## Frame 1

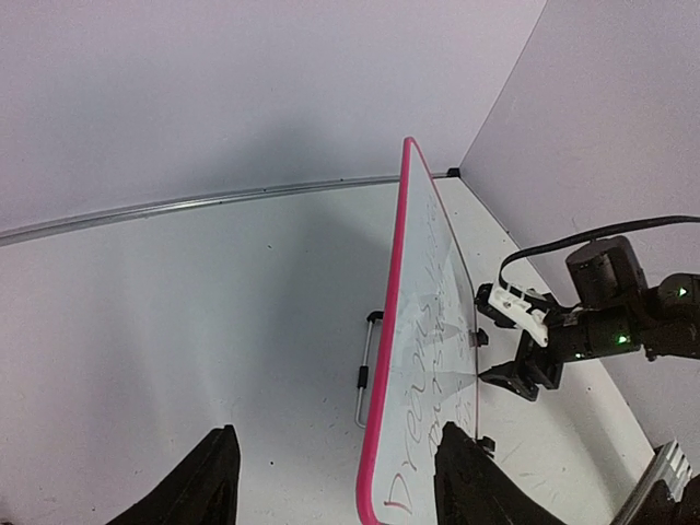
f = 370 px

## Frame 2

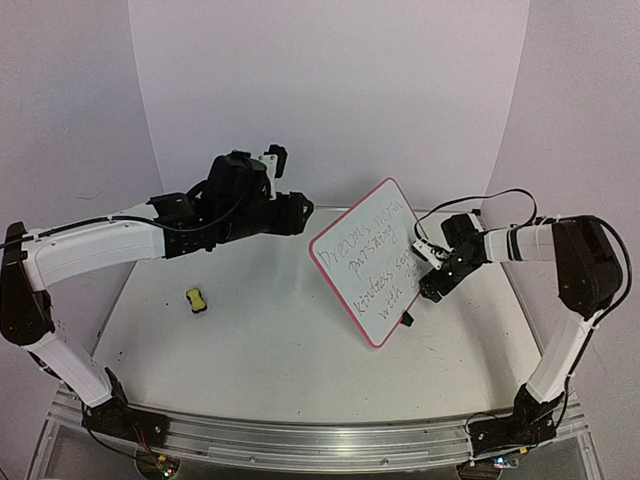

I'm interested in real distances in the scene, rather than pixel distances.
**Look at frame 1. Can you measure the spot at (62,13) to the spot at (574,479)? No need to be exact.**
86 cm

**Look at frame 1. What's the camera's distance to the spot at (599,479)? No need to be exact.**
39 cm

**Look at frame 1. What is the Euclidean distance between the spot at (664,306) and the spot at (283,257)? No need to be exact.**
46 cm

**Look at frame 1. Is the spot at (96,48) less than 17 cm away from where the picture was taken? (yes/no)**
No

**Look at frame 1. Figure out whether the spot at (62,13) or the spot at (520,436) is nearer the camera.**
The spot at (62,13)

